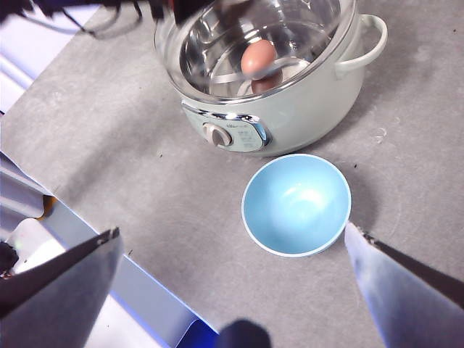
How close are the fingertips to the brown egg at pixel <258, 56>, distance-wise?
0.348 m

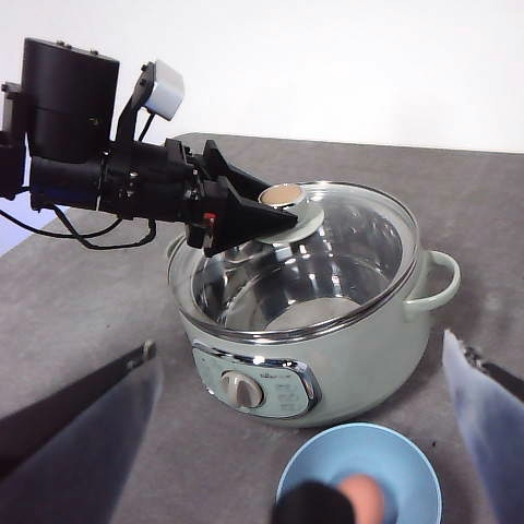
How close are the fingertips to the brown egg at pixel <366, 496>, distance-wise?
0.283 m

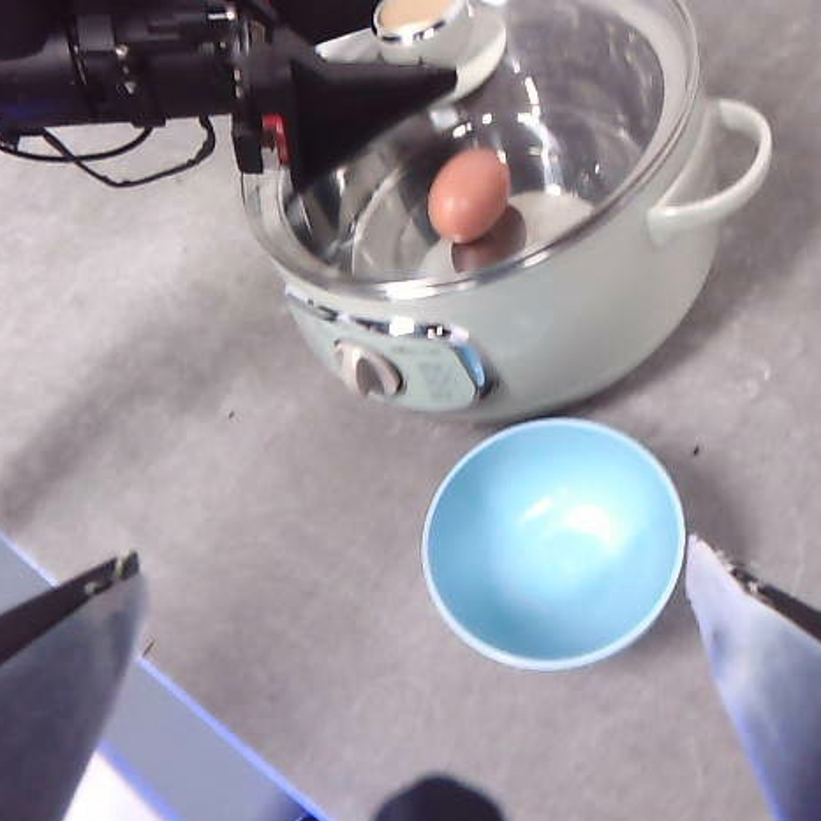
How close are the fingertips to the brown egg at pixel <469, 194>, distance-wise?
0.346 m

